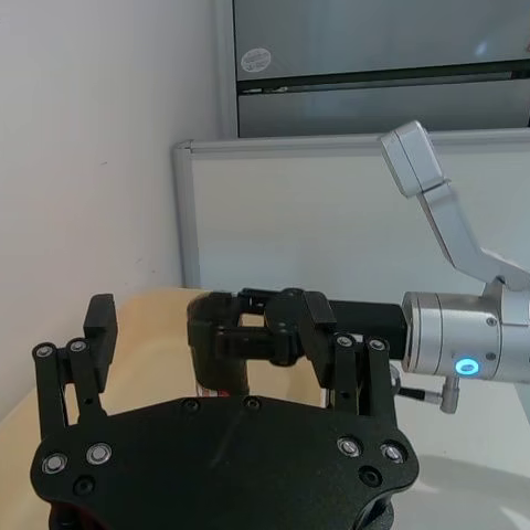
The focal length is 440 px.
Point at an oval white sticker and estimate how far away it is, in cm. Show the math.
Location: (255, 61)
Endpoints: (241, 60), (271, 60)
Size in the image = 271 - 241 = 30 px
Real size ≈ 7.9 cm
Depth = focal length × real size / size in the image = 440 × 7.9 / 30 = 115.9 cm
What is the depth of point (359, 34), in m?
1.071
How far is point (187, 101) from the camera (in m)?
0.881
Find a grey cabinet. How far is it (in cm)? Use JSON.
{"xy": [382, 40], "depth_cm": 106.1}
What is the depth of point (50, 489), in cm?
10.2
